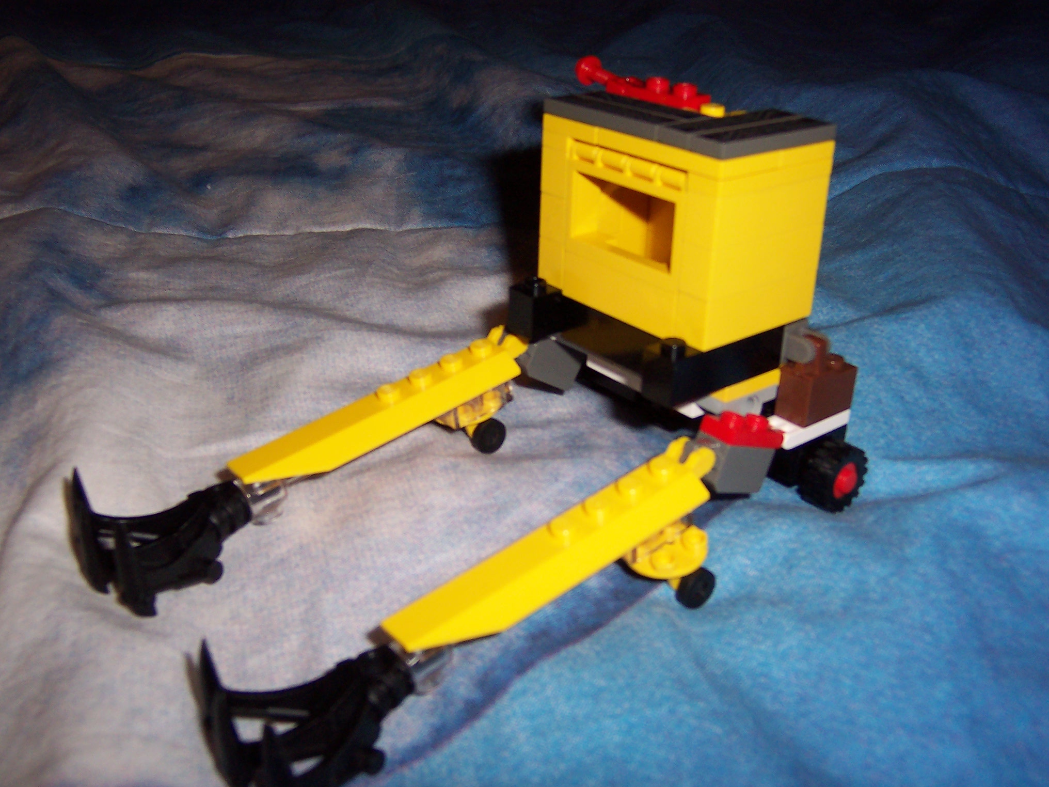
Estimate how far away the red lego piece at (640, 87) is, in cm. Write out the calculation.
Endpoints: (575, 65), (708, 102)
Real span ≈ 2.9 cm
Span in pixels = sqrt((708 - 575)^2 + (102 - 65)^2) = 138 px
Focal length ≈ 1090 px
Distance from the camera = focal length * real span / span in pixels = 1090 * 2.9 / 138 = 22.9 cm
